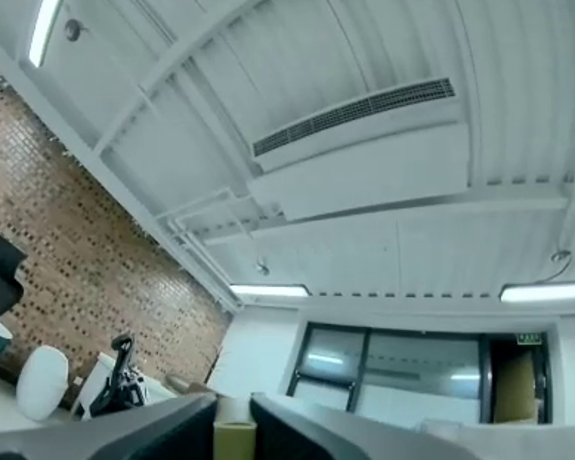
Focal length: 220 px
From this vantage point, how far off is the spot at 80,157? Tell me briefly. Estimated at 1.97m.
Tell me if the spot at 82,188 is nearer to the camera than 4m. yes
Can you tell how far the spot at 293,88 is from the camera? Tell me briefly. Looks like 1.67m.
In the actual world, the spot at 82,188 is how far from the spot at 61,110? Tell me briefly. Straight line: 1.12m.
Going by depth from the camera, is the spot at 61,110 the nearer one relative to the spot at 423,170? no
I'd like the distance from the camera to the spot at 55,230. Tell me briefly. About 1.62m from the camera.
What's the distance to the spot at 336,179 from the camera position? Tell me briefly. Close to 1.67m.
